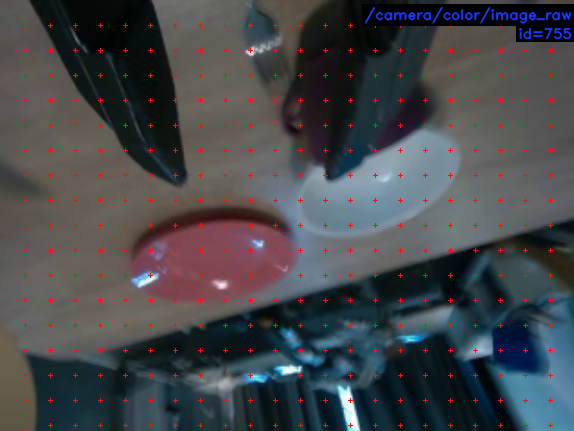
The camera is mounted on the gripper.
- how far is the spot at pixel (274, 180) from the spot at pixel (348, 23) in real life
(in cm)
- 32 cm
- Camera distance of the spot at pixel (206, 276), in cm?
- 53 cm
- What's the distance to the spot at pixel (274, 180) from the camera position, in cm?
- 39 cm
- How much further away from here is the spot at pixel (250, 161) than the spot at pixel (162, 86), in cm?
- 27 cm
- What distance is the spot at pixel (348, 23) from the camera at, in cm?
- 7 cm
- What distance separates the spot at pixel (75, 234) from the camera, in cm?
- 40 cm
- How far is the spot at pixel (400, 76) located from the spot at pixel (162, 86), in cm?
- 5 cm
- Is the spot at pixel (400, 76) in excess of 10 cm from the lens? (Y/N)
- N
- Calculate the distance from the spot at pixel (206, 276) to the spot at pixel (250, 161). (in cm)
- 23 cm
